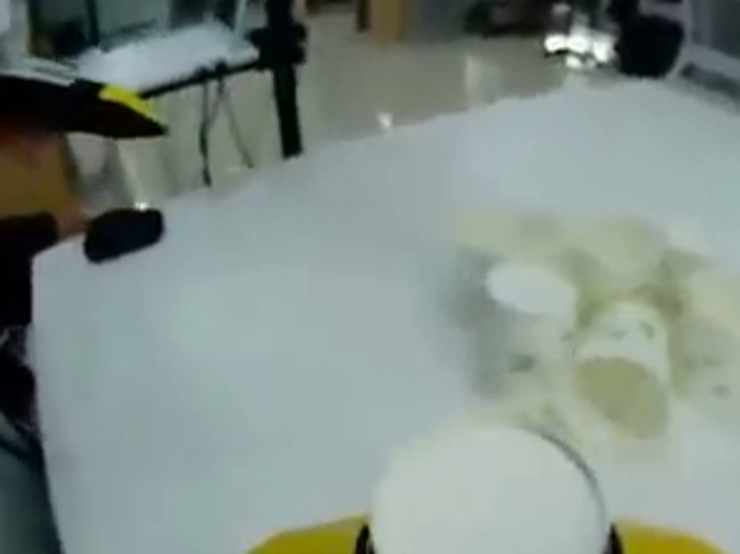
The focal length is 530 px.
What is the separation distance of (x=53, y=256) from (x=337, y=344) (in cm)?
38.7

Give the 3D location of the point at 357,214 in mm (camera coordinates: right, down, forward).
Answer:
(-14, -65, 557)

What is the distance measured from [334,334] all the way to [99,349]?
0.21 meters

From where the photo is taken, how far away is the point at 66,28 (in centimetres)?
483.0

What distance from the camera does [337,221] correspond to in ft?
1.80

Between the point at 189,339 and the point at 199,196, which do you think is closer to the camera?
the point at 189,339

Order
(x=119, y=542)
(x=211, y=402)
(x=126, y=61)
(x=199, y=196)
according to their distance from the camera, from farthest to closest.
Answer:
(x=126, y=61)
(x=199, y=196)
(x=211, y=402)
(x=119, y=542)

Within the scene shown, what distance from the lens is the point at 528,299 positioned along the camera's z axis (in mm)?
290

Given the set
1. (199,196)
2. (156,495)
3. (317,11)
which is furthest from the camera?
(317,11)

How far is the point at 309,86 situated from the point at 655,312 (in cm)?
411.0

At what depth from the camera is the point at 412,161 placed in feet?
2.18

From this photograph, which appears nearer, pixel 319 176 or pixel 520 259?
pixel 520 259

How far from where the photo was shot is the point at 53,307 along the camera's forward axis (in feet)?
1.53

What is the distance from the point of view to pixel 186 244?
53.4 cm

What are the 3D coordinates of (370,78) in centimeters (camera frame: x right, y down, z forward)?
(-4.7, -160.9, 415.8)

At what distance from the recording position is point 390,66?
14.545 feet

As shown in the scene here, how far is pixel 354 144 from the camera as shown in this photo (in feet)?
2.38

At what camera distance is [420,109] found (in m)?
3.50

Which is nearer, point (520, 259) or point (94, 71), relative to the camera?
point (520, 259)

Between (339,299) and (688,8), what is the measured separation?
2221 millimetres

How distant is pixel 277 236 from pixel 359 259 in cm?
9.8

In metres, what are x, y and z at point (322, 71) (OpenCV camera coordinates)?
(-0.472, -1.782, 4.429)

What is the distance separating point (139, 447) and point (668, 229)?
0.40 metres
